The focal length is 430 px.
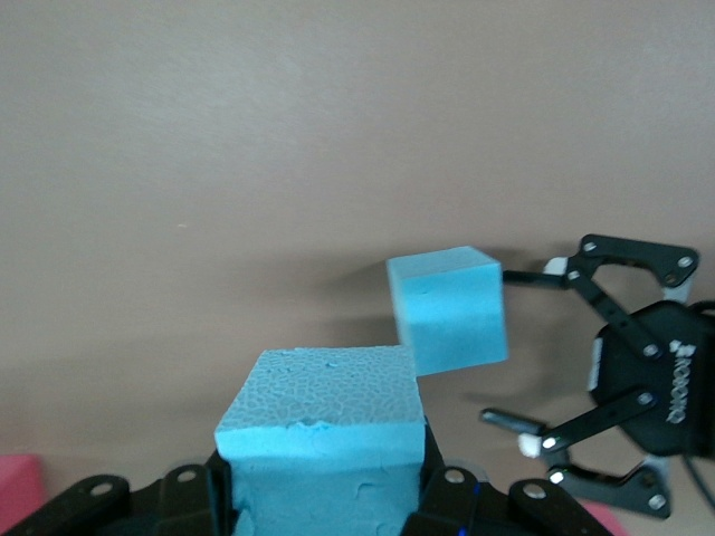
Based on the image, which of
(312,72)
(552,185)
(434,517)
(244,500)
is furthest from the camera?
(552,185)

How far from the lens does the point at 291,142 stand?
0.28 m

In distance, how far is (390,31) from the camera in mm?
268

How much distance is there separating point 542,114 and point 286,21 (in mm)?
175

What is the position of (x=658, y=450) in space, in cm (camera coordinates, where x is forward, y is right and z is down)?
(20.5, 14.2, 8.5)

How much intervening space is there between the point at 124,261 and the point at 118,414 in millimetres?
114

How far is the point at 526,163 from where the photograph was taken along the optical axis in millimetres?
294

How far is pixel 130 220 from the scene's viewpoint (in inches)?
11.03

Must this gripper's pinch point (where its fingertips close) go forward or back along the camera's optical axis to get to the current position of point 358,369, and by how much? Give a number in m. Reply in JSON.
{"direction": "back", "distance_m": 0.020}

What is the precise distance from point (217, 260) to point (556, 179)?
0.784ft

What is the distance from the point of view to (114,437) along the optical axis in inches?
12.34

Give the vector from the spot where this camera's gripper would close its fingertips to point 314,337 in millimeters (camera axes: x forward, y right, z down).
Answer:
(145, -23, -16)

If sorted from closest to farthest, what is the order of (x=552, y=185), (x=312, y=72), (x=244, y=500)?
(x=244, y=500)
(x=312, y=72)
(x=552, y=185)

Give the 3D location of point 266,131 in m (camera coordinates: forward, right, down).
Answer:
(0.275, -0.060, -0.090)

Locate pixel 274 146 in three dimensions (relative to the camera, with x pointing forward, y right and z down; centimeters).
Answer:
(27.7, -5.6, -8.1)

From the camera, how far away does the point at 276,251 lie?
29.3 centimetres

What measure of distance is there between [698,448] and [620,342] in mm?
55

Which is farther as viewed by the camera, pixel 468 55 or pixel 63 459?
pixel 63 459

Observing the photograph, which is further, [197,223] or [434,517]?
[197,223]

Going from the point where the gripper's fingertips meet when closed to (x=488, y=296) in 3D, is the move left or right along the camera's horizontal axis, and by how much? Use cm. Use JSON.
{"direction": "right", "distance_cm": 8.3}

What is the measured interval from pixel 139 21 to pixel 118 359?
0.22 m

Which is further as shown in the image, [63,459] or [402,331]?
[63,459]

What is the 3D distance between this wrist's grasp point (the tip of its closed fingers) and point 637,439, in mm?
154

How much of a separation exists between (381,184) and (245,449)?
20.9 centimetres

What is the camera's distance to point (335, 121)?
0.908ft

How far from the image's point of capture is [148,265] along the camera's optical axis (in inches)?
11.32

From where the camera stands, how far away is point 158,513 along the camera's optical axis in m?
0.09
